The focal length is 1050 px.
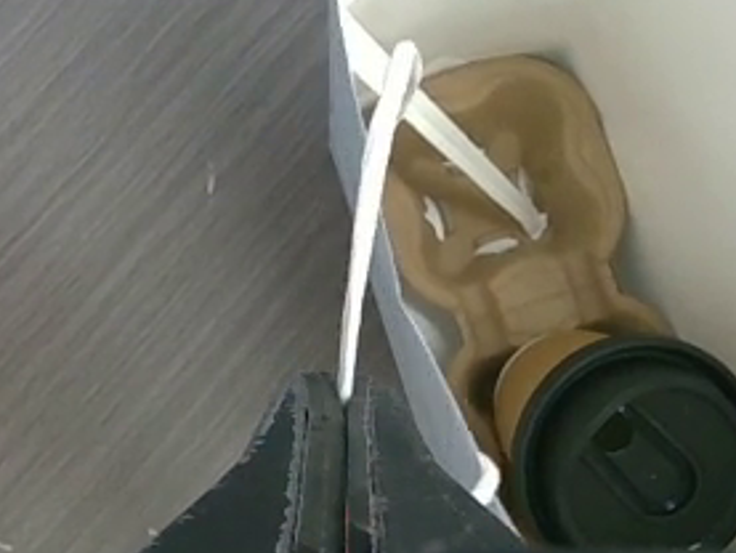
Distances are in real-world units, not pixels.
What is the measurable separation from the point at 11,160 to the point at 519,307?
0.245 metres

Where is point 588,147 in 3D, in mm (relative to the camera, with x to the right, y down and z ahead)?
(89, -52, 423)

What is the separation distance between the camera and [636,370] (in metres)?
0.348

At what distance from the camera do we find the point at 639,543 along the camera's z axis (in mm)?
349

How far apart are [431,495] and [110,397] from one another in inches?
15.81

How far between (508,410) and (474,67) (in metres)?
0.137

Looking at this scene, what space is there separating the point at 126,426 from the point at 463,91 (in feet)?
0.699

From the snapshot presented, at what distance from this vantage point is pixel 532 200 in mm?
449

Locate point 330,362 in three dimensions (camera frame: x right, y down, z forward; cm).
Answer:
(-1.7, 4.0, 48.4)

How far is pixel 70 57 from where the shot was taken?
0.496m

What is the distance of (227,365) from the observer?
0.481m

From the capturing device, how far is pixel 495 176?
42.8 centimetres

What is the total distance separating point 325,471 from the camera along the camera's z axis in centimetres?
10.3

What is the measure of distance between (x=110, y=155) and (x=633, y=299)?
24.8cm

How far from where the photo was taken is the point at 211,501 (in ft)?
0.308

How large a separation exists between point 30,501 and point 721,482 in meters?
0.297

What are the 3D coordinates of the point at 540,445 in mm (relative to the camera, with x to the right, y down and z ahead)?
(59, 58, 360)

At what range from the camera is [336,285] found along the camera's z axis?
1.602 ft
